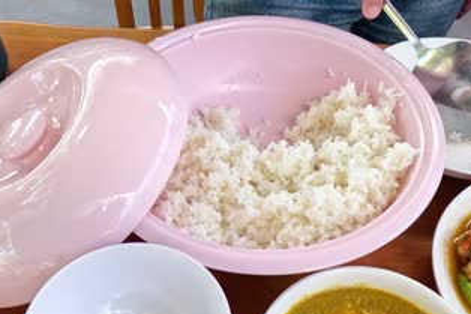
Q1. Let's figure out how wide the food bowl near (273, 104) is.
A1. 26.0 centimeters

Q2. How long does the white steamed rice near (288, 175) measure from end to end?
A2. 22.1 centimeters

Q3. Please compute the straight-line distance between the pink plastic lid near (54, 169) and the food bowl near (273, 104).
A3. 26.4 centimeters

